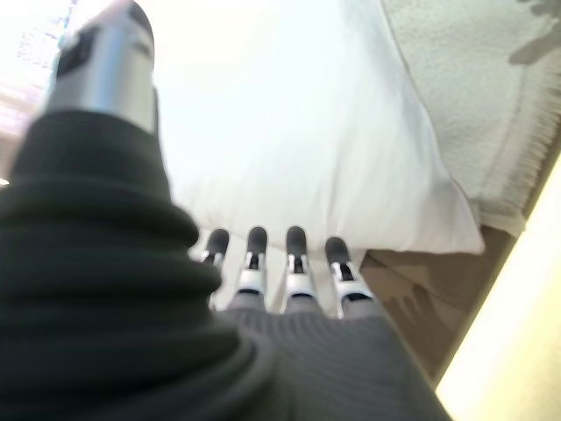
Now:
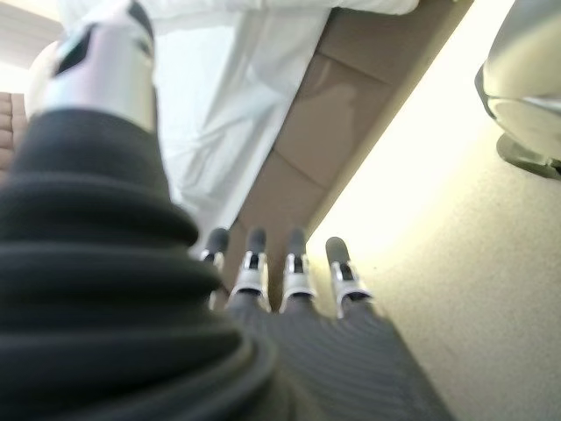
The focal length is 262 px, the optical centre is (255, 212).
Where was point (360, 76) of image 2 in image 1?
[420, 284]
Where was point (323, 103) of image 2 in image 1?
[383, 303]
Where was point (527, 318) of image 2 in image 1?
out of view
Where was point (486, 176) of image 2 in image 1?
out of view
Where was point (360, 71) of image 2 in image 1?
[419, 279]
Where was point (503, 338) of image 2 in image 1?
out of view
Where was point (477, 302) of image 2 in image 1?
out of view
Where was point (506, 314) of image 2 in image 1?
out of view
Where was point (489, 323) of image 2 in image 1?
out of view
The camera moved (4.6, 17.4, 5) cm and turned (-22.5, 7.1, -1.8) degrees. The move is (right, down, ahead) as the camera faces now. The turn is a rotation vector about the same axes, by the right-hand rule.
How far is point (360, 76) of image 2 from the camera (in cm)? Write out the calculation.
Same point in image 1: (420, 284)
Lens distortion: small
Corrected for the turn = (420, 284) rotated by (22.5, -7.1, 1.8) degrees = (373, 182)
Shift in y = 182 - 76 = 106 px
Pixels from centre = 182 - 212 = -30 px
Depth = (focal length * move down - pixels from centre * move ahead) / shift = (262 * 17.4 - (-30) * 5) / 106 = (4558.8 - (-150)) / 106 = 4708.8 / 106 = 44.4 cm
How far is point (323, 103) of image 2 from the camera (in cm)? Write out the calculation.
Same point in image 1: (383, 303)
Lens distortion: small
Corrected for the turn = (383, 303) rotated by (22.5, -7.1, 1.8) degrees = (338, 198)
Shift in y = 198 - 103 = 95 px
Pixels from centre = 198 - 212 = -14 px
Depth = (focal length * move down - pixels from centre * move ahead) / shift = (262 * 17.4 - (-14) * 5) / 95 = (4558.8 - (-70)) / 95 = 4628.8 / 95 = 48.7 cm
